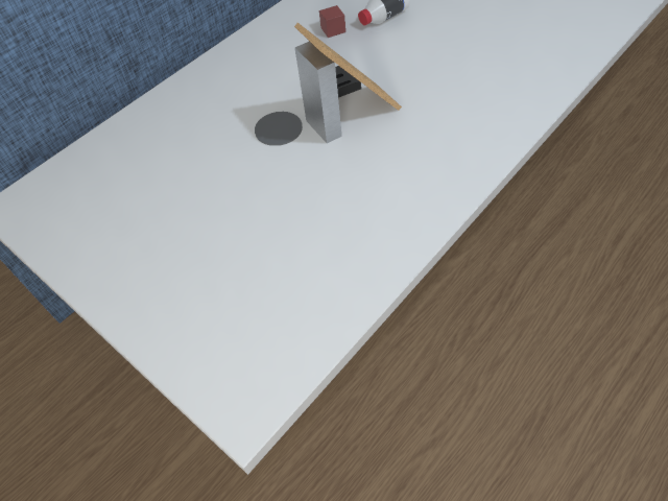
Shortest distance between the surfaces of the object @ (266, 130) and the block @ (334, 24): 0.243 meters
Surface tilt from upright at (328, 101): 0°
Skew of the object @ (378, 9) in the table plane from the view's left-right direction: 38°
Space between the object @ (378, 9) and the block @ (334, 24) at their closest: 0.032 meters
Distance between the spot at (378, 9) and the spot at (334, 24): 0.095 meters
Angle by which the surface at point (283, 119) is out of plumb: 90°
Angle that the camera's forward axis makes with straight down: 37°
